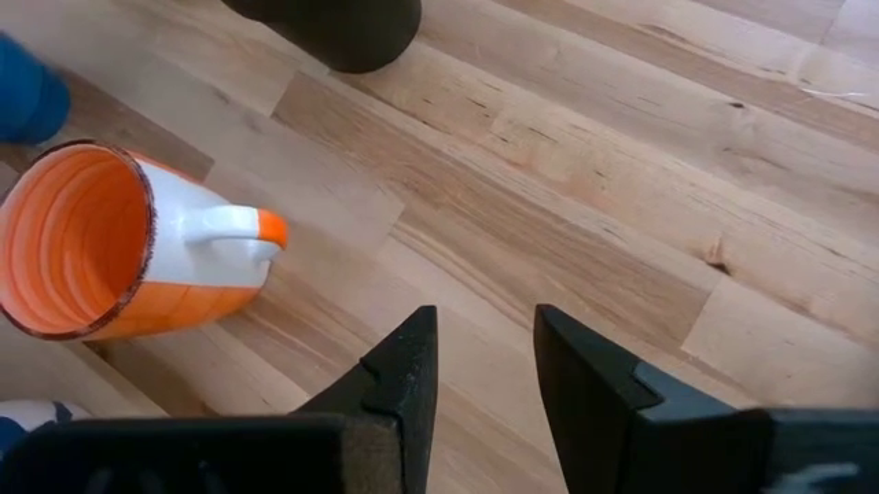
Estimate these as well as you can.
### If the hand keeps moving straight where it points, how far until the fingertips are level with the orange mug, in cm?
~12.4 centimeters

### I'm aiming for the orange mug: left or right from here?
left

